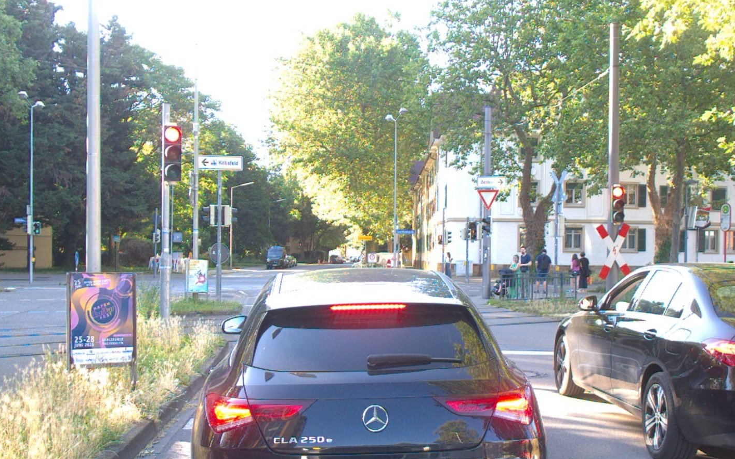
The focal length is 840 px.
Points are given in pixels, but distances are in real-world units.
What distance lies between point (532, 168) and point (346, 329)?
184ft

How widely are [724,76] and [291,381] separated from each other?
35.1 metres

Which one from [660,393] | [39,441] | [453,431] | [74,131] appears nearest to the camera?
[453,431]

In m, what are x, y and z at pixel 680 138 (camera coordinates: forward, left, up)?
(37.08, -13.74, 3.79)

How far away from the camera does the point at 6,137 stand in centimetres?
5335

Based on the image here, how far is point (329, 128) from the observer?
2498 inches

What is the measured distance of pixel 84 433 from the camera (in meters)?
5.84

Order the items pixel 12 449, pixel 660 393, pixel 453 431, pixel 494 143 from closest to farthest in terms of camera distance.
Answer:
pixel 453 431
pixel 12 449
pixel 660 393
pixel 494 143

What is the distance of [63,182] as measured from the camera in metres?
57.3

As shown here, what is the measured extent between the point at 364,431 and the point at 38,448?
2.76 m

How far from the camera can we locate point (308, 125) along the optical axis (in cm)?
6145

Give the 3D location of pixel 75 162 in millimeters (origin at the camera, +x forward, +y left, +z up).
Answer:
(56610, 19716, 4300)

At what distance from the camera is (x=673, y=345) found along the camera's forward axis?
6283mm

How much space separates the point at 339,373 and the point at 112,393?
4.73 meters

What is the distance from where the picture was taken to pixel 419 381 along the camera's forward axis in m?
3.71

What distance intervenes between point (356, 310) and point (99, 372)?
13.2 feet

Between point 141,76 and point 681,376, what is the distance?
61.2 m

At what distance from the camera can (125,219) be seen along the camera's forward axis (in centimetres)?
5896

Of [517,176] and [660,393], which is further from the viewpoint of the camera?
[517,176]

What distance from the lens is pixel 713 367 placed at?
223 inches

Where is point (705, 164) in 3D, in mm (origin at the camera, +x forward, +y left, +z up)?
(36548, -14625, 2673)

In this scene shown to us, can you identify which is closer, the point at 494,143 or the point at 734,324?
the point at 734,324
